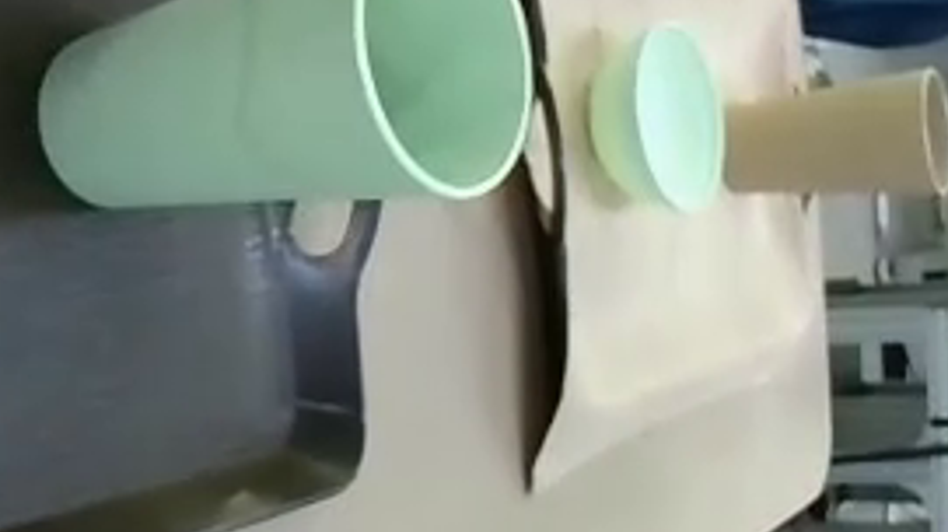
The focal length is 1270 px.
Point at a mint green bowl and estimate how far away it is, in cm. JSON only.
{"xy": [655, 103], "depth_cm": 69.8}
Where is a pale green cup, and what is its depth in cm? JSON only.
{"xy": [351, 68], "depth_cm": 34.0}
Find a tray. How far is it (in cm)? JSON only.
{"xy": [134, 383], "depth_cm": 50.6}
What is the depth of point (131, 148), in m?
0.428
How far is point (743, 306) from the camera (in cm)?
87.5
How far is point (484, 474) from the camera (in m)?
0.682
